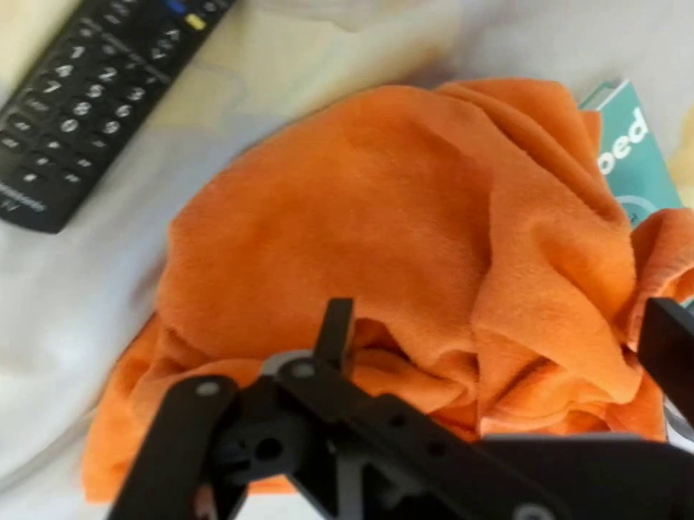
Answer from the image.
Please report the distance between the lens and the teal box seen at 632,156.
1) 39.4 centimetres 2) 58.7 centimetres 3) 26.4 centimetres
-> 1)
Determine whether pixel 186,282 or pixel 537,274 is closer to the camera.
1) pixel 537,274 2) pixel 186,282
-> 1)
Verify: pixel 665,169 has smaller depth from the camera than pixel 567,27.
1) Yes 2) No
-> 2)
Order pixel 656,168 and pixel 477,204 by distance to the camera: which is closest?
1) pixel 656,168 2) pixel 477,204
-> 2)
